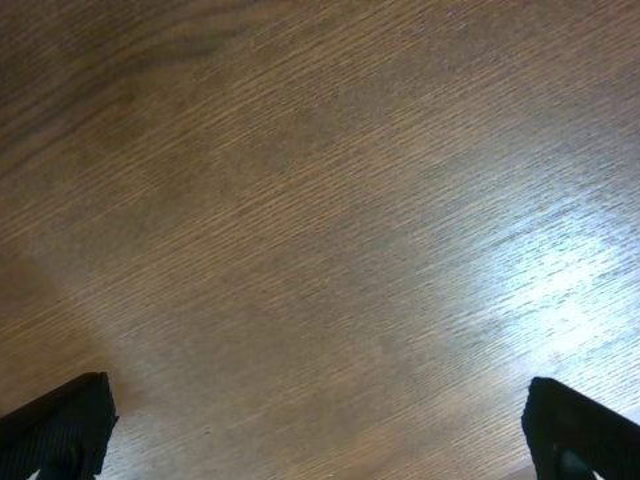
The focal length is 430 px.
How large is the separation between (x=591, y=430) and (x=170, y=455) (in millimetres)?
251

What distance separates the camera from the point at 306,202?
221mm

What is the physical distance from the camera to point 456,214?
0.737 ft

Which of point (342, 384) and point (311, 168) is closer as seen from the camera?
point (311, 168)

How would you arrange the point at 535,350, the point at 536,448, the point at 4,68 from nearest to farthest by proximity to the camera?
1. the point at 536,448
2. the point at 4,68
3. the point at 535,350

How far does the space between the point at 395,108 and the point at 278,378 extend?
15.9cm

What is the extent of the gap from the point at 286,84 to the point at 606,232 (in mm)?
183

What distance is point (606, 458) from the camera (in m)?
0.069

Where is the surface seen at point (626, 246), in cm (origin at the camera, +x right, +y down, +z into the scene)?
(16.4, 0.3, 23.1)

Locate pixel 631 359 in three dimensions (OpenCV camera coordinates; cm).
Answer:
(17.9, 6.9, 24.9)

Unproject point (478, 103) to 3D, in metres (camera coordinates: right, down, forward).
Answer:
(0.077, -0.067, 0.211)

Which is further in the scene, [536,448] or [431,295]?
[431,295]

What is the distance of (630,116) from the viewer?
0.214 meters

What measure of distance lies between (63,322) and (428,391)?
209 mm

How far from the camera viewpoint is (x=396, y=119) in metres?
0.212

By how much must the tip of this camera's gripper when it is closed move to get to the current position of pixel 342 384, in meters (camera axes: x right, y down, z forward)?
(0.014, 0.049, 0.154)

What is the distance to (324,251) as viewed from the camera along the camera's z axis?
228 mm

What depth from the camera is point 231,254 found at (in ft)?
0.746

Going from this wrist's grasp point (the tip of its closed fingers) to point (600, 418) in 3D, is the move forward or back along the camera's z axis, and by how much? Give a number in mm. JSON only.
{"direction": "back", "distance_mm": 22}

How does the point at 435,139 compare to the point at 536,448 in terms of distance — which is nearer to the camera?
the point at 536,448

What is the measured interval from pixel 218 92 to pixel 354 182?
0.079m

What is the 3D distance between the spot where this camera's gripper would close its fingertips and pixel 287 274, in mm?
138

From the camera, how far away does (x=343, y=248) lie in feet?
0.748

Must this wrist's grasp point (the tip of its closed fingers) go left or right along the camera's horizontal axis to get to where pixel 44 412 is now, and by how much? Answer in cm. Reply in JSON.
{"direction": "left", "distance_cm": 4.6}

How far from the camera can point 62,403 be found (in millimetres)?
77

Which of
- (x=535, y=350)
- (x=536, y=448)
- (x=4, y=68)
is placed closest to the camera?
(x=536, y=448)
